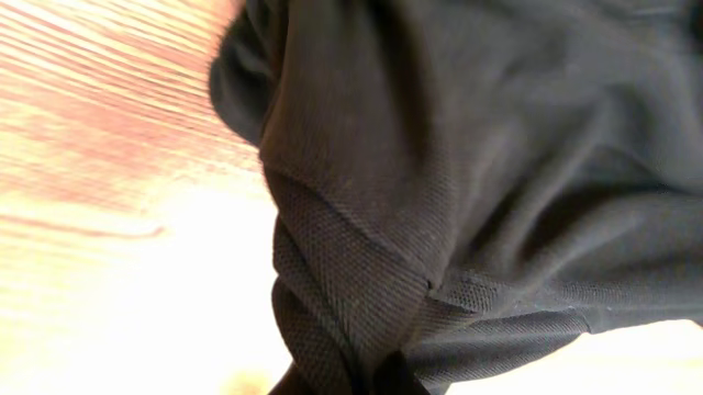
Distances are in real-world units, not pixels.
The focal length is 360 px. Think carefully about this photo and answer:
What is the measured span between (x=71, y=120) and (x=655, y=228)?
334 mm

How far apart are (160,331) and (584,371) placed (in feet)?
1.027

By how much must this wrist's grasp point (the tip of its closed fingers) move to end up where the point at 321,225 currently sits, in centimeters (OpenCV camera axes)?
(-0.8, -2.6, 0.9)

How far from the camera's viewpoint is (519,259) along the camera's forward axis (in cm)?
20.3

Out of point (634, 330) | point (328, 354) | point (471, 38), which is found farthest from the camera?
point (634, 330)

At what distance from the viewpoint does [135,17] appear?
155mm

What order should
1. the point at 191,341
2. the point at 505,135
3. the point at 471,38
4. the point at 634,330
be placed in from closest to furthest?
the point at 471,38 < the point at 505,135 < the point at 191,341 < the point at 634,330

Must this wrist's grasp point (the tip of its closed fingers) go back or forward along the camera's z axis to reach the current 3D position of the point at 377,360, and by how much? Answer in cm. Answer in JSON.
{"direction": "back", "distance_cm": 3.1}

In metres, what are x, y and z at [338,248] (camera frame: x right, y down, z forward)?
(-0.004, 0.014, 0.100)

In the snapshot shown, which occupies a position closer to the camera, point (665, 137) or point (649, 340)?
point (665, 137)

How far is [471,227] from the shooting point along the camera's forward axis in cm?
20.2

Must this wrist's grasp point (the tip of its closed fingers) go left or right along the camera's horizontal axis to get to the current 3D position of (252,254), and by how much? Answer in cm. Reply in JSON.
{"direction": "left", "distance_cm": 5.7}

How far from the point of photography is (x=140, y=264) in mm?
200

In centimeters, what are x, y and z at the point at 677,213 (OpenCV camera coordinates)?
(20.5, 0.9, 22.3)

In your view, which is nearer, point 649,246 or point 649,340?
point 649,246

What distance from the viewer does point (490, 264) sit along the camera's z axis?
0.198 m

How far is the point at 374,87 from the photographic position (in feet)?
0.525

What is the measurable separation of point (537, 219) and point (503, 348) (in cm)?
8.1

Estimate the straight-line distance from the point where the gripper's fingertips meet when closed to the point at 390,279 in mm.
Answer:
17

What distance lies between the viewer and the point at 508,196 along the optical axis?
20.6 centimetres

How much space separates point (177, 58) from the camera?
16.3cm

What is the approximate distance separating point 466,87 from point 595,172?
0.105m

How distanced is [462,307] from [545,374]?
152 mm

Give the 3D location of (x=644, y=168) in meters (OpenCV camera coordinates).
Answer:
(0.179, -0.019, 0.217)

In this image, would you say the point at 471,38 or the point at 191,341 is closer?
the point at 471,38

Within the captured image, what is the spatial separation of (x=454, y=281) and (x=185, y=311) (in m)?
0.159

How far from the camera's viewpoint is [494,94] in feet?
0.621
